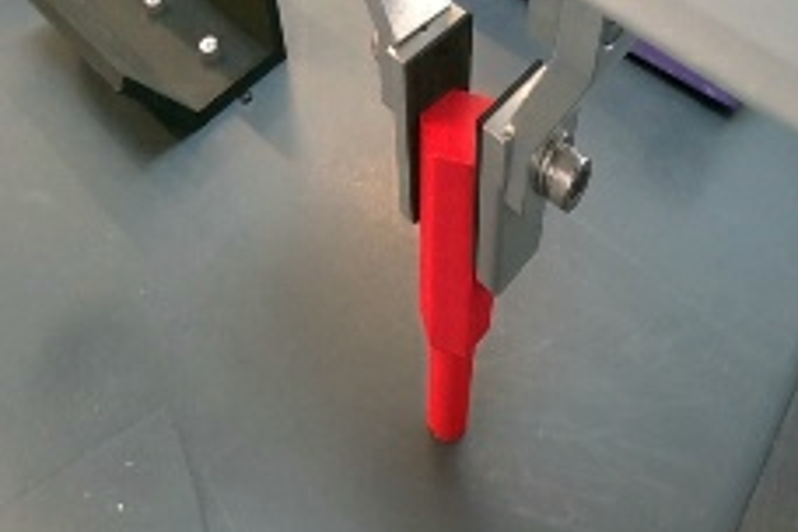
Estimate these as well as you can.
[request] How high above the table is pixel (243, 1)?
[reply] 20 mm
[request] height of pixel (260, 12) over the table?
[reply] 21 mm
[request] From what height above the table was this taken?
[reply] 186 mm
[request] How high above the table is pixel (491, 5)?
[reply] 0 mm
